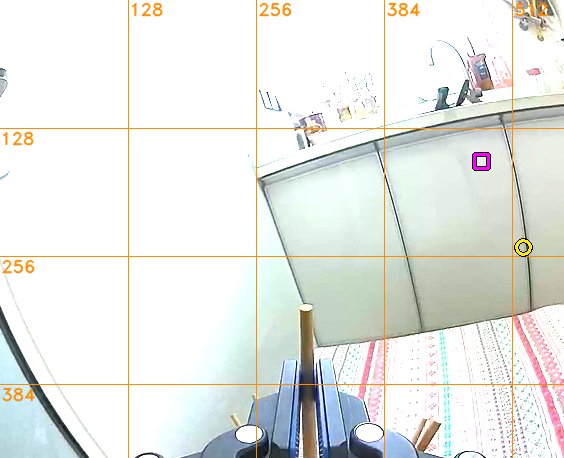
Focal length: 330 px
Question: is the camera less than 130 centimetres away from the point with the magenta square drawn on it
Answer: Yes.

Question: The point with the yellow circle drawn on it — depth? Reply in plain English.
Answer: The depth is 84.2 centimetres.

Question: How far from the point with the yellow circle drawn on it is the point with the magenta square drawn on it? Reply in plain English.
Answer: Somewhere around 30.2 centimetres.

